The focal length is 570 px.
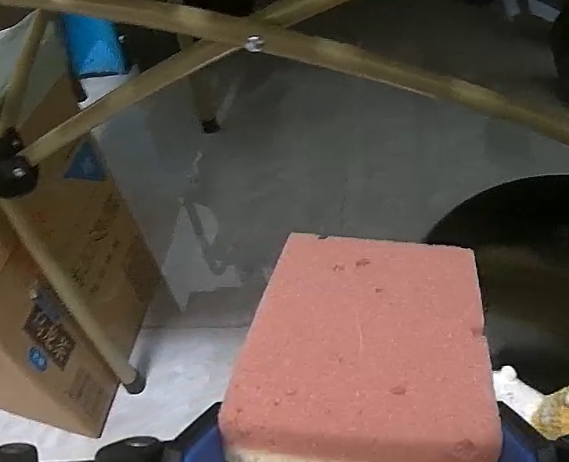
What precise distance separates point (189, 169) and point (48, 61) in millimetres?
384

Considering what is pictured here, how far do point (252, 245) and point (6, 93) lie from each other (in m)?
0.376

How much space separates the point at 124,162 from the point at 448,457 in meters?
0.812

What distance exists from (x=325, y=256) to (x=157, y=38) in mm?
830

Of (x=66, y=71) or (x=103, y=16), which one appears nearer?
(x=103, y=16)

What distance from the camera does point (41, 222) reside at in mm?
456

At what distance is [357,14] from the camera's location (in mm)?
1049

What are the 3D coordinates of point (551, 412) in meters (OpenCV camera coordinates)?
(0.215, 0.147, 0.412)

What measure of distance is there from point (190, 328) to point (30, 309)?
0.720 feet

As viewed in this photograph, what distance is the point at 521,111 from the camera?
27.4 cm

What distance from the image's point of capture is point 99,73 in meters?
1.047

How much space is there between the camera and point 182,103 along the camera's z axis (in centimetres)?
93.1

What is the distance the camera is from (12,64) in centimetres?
40.5

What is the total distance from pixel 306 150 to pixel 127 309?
13.47 inches

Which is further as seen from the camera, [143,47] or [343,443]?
[143,47]

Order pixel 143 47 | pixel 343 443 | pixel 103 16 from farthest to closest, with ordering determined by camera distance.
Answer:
1. pixel 143 47
2. pixel 103 16
3. pixel 343 443

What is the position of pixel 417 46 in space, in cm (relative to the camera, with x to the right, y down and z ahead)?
(22.3, -32.4, 94.4)

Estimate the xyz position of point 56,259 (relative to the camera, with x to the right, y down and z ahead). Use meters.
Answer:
(-0.185, 0.020, 0.439)

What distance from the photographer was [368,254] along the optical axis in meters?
0.187

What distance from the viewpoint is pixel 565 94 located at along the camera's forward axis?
0.777 metres

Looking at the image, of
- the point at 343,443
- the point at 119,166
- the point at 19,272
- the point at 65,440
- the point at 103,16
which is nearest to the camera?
the point at 343,443

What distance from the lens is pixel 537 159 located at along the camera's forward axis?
725 millimetres

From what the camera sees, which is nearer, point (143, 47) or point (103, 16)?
point (103, 16)
